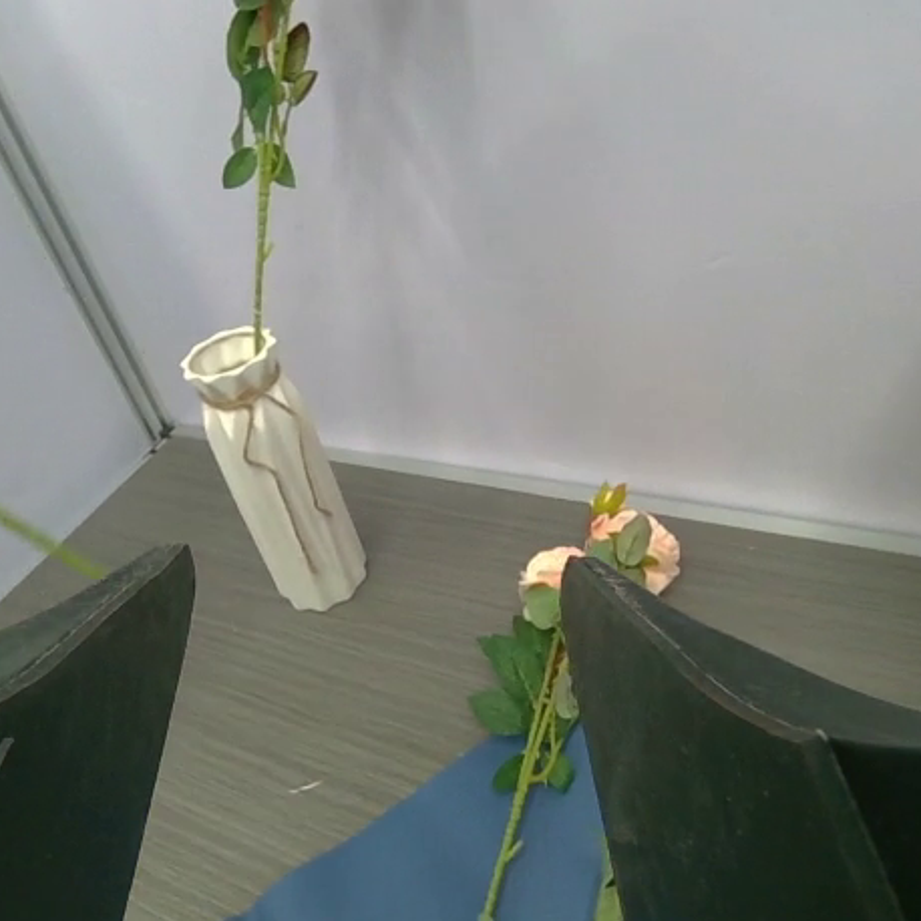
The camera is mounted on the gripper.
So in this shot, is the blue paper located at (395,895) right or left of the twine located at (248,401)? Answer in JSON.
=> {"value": "right"}
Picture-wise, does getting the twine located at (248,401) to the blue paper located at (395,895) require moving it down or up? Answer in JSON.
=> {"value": "down"}
